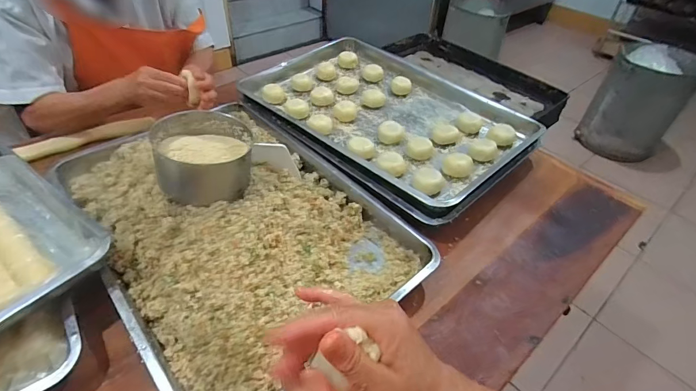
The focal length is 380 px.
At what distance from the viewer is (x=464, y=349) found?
0.521m

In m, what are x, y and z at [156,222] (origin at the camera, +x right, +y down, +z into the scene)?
(-0.270, 0.039, 0.533)

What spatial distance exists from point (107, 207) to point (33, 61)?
1.209 feet

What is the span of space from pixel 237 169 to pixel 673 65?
7.547 ft

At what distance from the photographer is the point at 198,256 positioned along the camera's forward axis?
20.09 inches

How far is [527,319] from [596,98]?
2071mm

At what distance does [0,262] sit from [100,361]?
18.7cm

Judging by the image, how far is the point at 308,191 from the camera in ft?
2.092

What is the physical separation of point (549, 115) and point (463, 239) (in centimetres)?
82.2

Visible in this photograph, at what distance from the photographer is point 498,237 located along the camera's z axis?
66.7 centimetres

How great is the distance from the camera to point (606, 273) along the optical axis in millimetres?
1369

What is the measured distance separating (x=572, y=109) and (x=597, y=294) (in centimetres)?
136.3

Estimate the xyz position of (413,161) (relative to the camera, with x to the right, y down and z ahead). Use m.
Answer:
(0.130, -0.066, 0.745)

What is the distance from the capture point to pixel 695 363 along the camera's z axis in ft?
3.551

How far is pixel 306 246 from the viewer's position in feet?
1.847

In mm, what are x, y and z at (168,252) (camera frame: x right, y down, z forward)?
(-251, 80, 529)

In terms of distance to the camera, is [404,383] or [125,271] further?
[125,271]

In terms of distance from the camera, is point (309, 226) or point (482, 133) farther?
point (482, 133)

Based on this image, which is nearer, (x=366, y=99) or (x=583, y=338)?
(x=366, y=99)

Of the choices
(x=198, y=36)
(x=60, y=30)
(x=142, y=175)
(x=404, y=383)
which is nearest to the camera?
(x=404, y=383)

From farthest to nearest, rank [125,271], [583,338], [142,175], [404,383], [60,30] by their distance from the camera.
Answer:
[583,338], [60,30], [142,175], [125,271], [404,383]

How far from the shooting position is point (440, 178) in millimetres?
663

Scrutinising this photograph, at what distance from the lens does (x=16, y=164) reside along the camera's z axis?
0.595m
